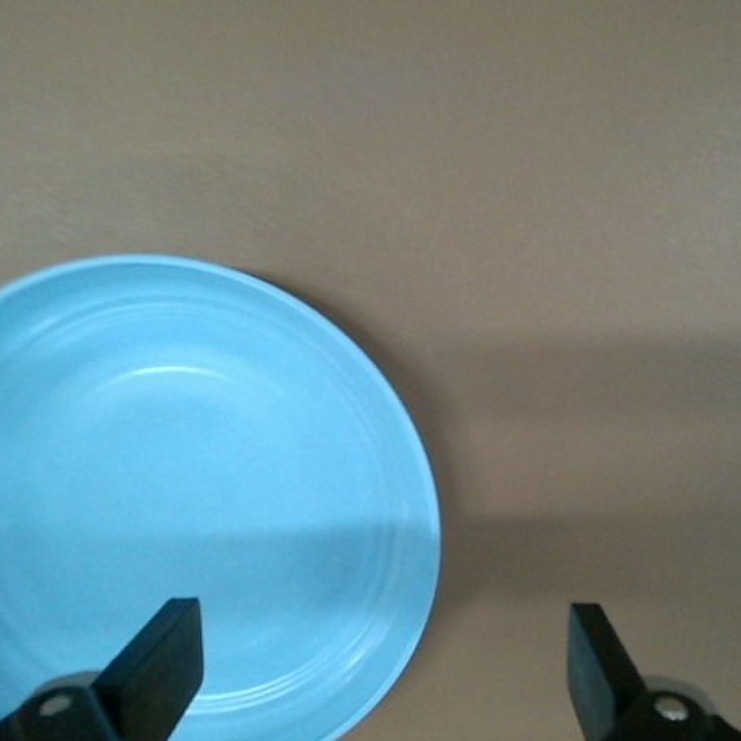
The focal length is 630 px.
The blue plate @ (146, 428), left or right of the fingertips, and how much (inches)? left 3.7 in
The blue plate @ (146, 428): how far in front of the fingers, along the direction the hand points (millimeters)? about 74 mm
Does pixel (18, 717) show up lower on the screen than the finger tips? yes
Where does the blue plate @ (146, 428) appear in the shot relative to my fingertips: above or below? above
